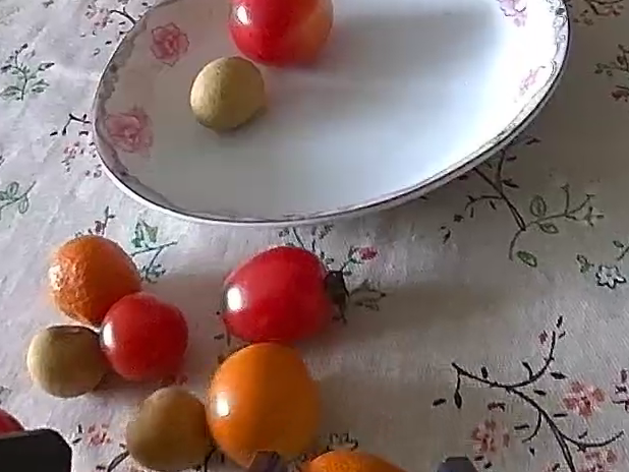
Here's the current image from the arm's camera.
Question: In a mirror-image copy of the picture, is the red apple farther left than the red tomato at (145, 332)?
Answer: yes

Question: Suppose the white floral plate at (450, 39) exactly fills one box and the small tan round fruit at (229, 89) exactly fills another. Which box holds the small tan round fruit at (229, 89), the bigger box or the smaller box?
Answer: the smaller box

Question: If this photo were rotated 180 degrees, would the red tomato at (145, 332) end up to the left or right of the red apple?
Answer: right

